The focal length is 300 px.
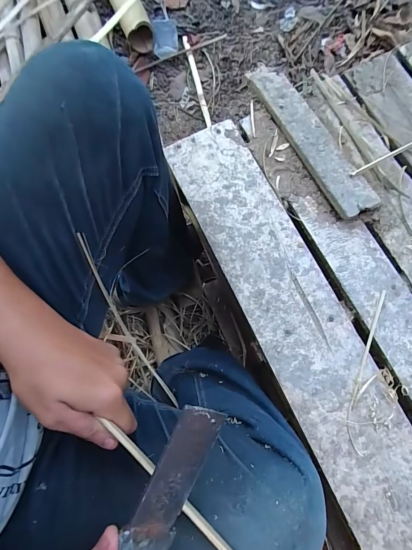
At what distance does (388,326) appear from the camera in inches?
14.03

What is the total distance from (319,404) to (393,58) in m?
0.574

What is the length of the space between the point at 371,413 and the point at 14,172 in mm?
452

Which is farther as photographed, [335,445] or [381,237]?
[381,237]

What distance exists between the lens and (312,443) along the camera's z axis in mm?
321

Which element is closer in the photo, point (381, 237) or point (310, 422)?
point (310, 422)

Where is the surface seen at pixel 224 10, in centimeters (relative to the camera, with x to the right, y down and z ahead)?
(6.7, -80.9, 103.9)

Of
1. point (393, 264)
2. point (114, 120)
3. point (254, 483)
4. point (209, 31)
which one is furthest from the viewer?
point (209, 31)

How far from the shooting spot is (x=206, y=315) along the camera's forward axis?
2.277 ft

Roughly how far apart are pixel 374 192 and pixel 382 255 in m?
0.092

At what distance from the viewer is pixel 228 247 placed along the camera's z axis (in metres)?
0.424

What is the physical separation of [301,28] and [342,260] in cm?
92.8

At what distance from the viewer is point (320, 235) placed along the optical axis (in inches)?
16.44

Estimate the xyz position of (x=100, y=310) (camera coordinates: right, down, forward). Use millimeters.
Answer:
(-136, 51, 403)

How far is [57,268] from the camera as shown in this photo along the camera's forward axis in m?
0.351

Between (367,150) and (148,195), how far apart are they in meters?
0.330

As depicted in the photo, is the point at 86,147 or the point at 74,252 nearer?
the point at 86,147

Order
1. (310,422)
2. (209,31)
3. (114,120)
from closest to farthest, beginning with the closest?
(114,120), (310,422), (209,31)

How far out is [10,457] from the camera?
26.9 cm

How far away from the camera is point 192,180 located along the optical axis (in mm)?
470

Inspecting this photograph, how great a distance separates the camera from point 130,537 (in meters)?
0.181

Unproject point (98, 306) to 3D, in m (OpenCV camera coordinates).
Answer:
(-0.136, 0.045, 0.400)

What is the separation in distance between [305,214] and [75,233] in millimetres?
300
